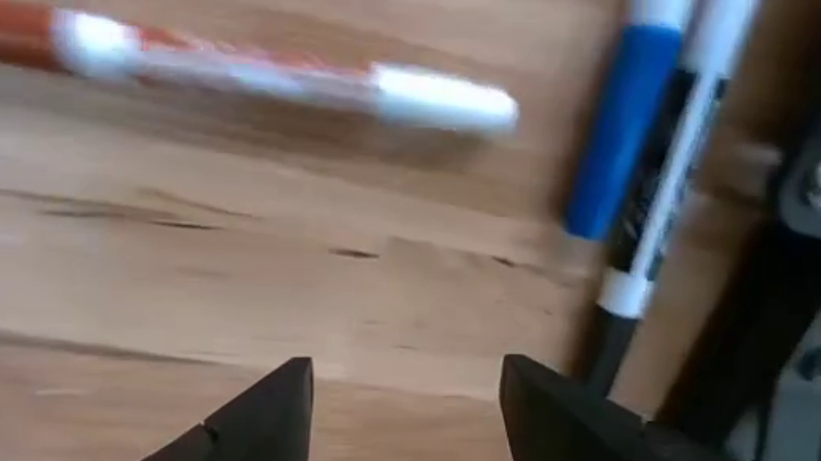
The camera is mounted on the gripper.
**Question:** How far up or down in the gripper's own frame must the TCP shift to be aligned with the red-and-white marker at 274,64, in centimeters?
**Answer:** It's 6.2 cm up in the gripper's frame.

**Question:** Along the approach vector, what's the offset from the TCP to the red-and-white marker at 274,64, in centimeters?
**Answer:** Approximately 2.3 cm.

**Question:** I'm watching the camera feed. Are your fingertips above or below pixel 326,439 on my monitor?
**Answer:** In the shot, the fingertips are above pixel 326,439.

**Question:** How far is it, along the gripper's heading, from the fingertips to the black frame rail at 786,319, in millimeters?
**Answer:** Approximately 25 mm.

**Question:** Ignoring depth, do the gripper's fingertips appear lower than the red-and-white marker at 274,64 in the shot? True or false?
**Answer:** True.

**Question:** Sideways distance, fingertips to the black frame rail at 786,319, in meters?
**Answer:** That's 0.098 m to the right.

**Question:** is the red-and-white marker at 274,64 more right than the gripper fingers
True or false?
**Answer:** False

